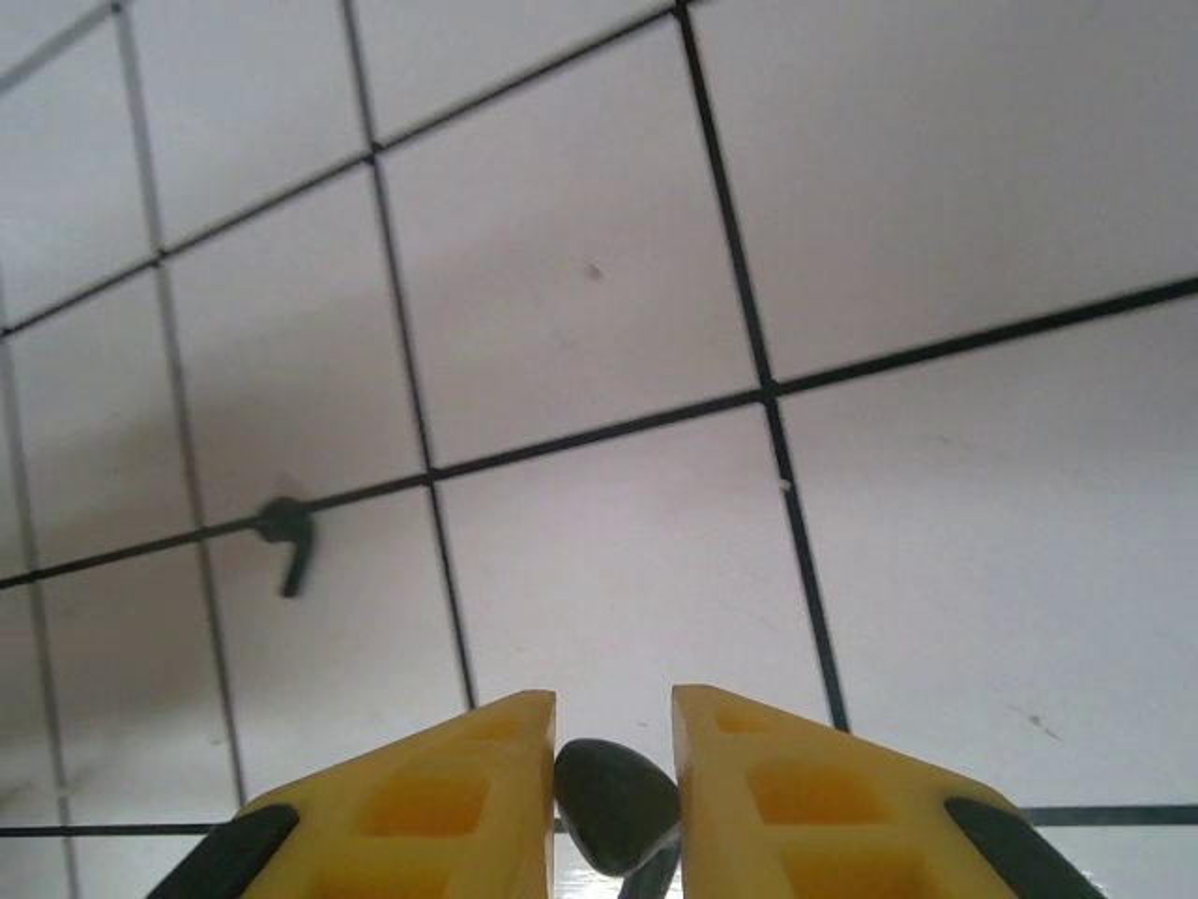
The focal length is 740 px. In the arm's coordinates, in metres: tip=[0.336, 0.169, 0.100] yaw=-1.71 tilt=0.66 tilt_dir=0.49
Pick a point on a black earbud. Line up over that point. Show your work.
Black earbud: pixel (614, 804)
Spot straight below the gripper: (770, 617)
Error right in the image ≈ -0.001 m
Error up in the image ≈ -0.010 m
Image right, in the arm's axes = (cos(yaw), sin(yaw)) = (cos(-1.71), sin(-1.71)) = (-0.139, -0.990)
Image up, in the arm's axes = (-sin(yaw), cos(yaw)) = (0.990, -0.139)
Move = error right * image right + error up * image up = -0.001 * (-0.139, -0.990) + (-0.010) * (0.990, -0.139) = (-0.010, 0.002) m
New position = tip + move = (0.336, 0.169) + (-0.010, 0.002) = (0.326, 0.171) m
Length of the move = sqrt((-0.010)^2 + 0.002^2) = 0.010 m
Already lined up (within 0.02 m)? 0.010 < 0.02, so yes
